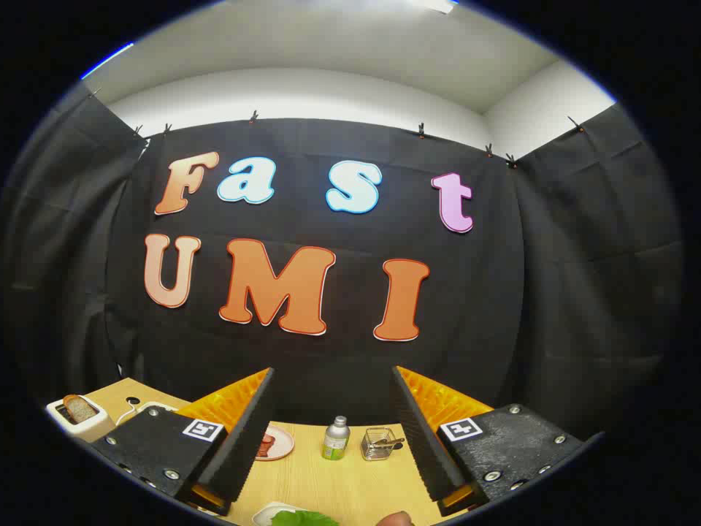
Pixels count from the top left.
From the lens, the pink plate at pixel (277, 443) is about 0.475 m away.
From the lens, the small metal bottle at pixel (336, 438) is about 0.421 m away.
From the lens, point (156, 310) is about 0.719 m away.
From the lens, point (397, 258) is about 0.788 m away.
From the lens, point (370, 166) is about 0.825 m away.
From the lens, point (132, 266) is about 0.725 m away.
